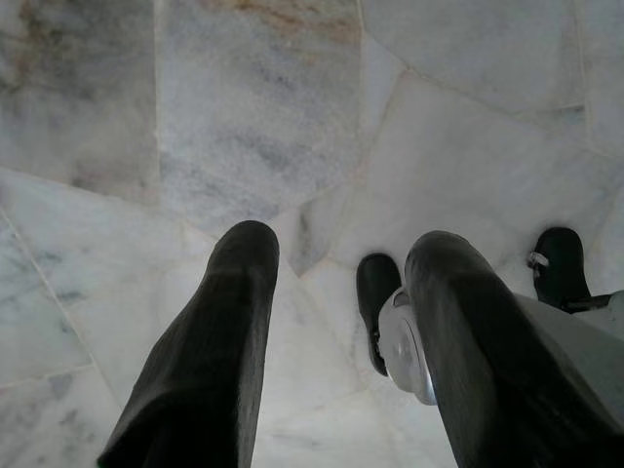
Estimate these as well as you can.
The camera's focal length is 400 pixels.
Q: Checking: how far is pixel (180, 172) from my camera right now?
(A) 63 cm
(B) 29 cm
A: (A)
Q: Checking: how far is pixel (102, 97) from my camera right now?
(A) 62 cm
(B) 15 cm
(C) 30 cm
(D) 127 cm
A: (A)
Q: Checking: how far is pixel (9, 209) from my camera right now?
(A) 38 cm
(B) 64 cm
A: (B)
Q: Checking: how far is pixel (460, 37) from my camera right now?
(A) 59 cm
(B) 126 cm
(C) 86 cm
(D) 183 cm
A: (A)
